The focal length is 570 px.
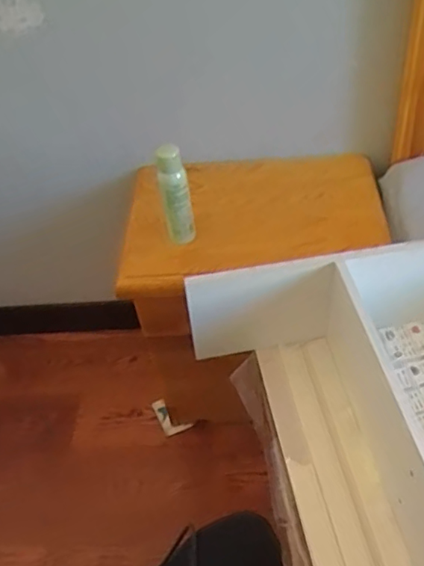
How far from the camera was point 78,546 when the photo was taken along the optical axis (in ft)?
3.48

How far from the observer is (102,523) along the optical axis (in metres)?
1.10

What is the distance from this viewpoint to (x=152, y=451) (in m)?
1.19

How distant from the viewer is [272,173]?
3.521 feet

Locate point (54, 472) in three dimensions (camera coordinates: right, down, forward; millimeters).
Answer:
(-325, 391, 1180)

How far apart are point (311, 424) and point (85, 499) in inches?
24.75

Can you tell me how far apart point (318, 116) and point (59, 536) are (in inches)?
36.33

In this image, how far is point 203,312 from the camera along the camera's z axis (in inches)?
28.23

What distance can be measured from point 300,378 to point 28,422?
2.431 feet

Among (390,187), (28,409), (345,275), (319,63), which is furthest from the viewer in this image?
(28,409)

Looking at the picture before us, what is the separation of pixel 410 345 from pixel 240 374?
0.787 feet

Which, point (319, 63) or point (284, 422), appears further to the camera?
point (319, 63)

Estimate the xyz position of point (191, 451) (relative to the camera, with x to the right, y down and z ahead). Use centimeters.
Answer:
(-4.2, 35.1, 117.4)

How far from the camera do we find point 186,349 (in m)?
1.00

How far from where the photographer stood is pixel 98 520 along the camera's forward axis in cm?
110.3

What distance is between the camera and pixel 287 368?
2.504 ft

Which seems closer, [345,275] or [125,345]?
[345,275]

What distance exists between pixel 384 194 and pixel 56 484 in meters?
0.86

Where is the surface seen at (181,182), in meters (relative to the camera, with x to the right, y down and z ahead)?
(-0.045, -0.147, 0.874)

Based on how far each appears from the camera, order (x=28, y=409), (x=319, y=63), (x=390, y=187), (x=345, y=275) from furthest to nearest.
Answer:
(x=28, y=409), (x=390, y=187), (x=319, y=63), (x=345, y=275)

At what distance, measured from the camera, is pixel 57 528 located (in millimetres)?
1089

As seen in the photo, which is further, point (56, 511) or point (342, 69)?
point (56, 511)

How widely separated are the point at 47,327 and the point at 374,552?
1.02 meters
